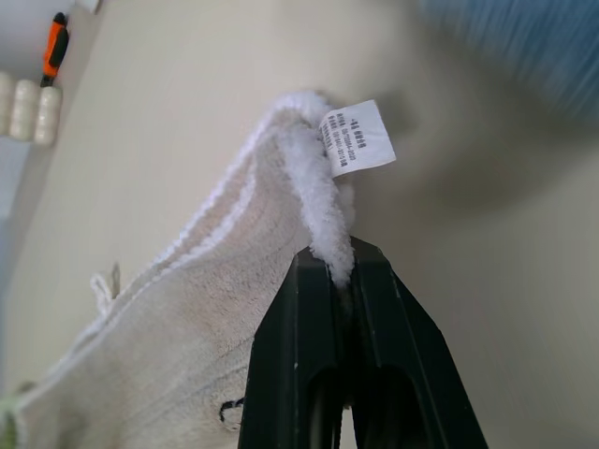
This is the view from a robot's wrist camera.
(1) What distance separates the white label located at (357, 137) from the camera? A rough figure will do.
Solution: 4 in
